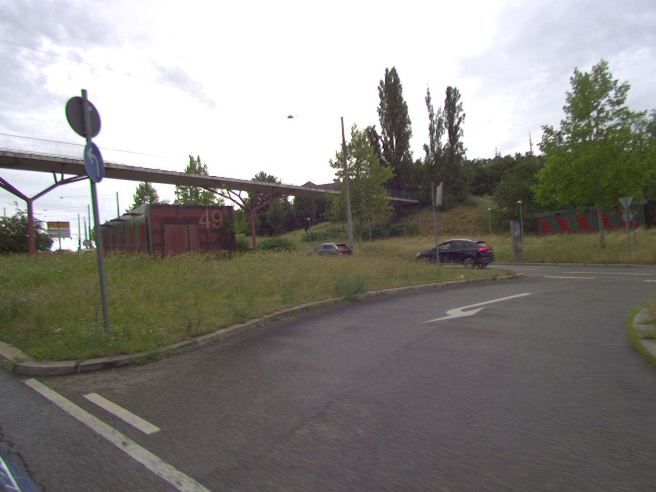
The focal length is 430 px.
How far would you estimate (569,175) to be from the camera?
26.3 metres

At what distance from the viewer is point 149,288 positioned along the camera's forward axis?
11.1 meters

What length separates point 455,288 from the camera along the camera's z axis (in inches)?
515

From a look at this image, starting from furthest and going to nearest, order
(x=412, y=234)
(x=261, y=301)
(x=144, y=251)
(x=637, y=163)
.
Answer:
(x=412, y=234) > (x=637, y=163) > (x=144, y=251) > (x=261, y=301)

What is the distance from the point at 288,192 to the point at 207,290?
127ft

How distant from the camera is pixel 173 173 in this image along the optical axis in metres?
39.3

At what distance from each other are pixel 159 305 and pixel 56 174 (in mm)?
32826

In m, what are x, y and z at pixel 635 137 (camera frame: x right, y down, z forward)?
(18.08, -6.20, 24.81)

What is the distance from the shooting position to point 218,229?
22.3 meters

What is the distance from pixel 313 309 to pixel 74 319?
15.2 ft

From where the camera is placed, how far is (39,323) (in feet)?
25.9

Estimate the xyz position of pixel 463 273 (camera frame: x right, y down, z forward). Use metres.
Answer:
(5.02, 0.99, 15.89)

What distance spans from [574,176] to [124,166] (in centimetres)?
3658

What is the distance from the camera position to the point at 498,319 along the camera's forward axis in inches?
311

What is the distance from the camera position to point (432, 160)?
66.8 m

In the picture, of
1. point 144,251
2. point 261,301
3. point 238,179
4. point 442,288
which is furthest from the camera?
point 238,179

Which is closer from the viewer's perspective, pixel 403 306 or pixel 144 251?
pixel 403 306

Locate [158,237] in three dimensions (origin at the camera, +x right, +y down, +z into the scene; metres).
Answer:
(-7.90, -0.38, 20.51)

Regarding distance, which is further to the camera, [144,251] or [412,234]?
[412,234]

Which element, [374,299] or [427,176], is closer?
[374,299]

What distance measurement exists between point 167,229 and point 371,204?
2185 cm

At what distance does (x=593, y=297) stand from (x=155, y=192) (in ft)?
246

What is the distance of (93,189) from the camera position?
654 cm
